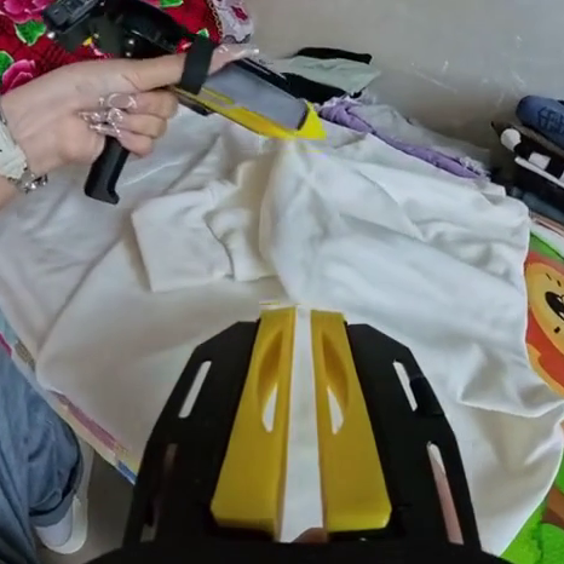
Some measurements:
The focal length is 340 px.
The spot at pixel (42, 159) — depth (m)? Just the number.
0.189

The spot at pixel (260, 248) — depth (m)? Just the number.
0.274

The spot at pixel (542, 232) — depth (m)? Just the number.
0.564

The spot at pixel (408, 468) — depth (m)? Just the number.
0.061

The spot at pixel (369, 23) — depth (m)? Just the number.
0.844

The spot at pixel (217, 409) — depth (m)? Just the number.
0.077

